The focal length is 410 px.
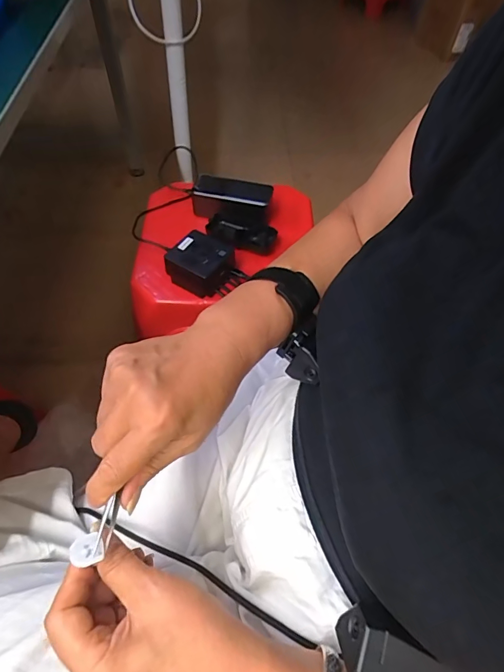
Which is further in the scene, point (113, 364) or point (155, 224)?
point (155, 224)

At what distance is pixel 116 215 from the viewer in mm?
1404

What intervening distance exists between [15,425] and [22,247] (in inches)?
34.45

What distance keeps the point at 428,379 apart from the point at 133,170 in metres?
1.37

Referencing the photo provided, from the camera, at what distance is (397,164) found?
32.9 centimetres

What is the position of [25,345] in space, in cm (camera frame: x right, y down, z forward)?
(-58.9, 2.5, 106.2)

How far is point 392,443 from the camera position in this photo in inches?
8.54

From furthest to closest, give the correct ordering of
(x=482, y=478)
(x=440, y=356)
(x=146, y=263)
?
(x=146, y=263) > (x=440, y=356) > (x=482, y=478)

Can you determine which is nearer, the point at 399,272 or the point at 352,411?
the point at 352,411

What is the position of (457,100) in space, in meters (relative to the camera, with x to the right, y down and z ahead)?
(0.135, -0.155, 0.269)

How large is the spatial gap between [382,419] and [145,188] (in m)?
1.39

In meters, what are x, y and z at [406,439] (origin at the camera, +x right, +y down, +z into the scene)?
(0.081, 0.055, 0.215)

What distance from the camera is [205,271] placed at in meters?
0.56

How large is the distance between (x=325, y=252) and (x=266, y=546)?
24.4 cm

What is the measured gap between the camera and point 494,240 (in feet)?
0.76

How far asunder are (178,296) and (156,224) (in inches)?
6.87

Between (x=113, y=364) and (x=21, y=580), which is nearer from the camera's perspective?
(x=113, y=364)

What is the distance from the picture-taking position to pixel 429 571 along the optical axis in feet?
0.62

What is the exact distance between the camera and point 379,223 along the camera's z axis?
346 millimetres

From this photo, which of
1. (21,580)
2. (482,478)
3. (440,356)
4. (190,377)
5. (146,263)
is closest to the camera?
(482,478)

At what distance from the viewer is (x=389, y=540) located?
20.4 centimetres

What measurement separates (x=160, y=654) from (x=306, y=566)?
0.11 m

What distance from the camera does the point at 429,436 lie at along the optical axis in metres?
0.21
